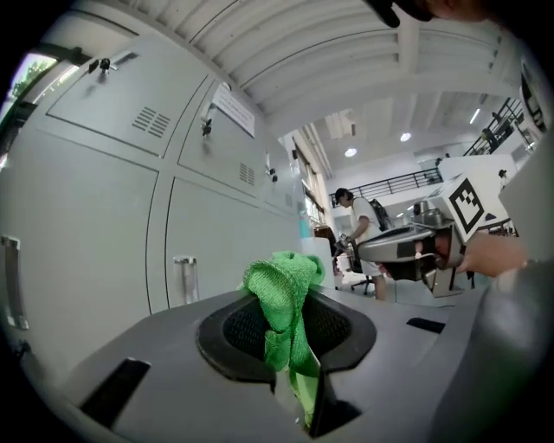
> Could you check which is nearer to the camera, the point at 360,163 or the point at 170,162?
The point at 170,162.
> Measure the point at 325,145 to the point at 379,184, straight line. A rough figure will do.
10 feet.
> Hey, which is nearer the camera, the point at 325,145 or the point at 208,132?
The point at 208,132.
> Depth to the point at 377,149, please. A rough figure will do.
15 feet.
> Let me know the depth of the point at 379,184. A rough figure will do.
17 feet.
